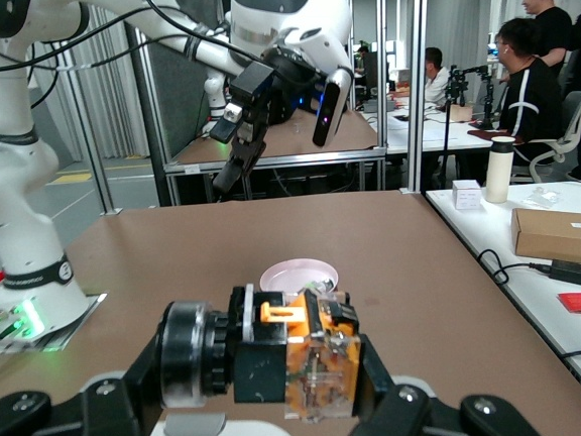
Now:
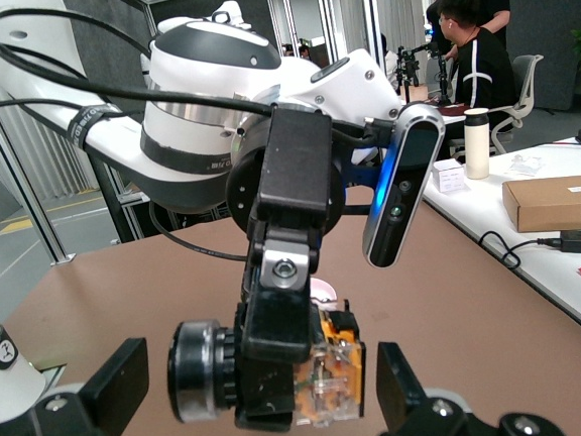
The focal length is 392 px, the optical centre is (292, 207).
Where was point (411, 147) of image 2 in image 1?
moved
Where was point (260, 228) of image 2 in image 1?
moved
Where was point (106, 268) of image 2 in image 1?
[146, 225]
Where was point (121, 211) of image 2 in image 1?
[165, 179]
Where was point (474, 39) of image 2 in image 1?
[527, 69]
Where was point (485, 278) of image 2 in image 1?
[472, 287]
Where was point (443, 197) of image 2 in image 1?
[457, 213]
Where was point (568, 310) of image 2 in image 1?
[537, 325]
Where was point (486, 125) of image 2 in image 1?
[510, 154]
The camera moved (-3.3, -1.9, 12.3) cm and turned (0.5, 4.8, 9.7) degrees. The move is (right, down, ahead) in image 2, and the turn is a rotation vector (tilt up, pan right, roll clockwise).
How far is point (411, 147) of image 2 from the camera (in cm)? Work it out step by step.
Match in image 1: it moved, so can't triangulate
Depth by eye ≈ 24.4 cm
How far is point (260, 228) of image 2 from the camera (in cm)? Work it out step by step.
Match in image 1: it moved, so can't triangulate
Depth by eye ≈ 17.0 cm
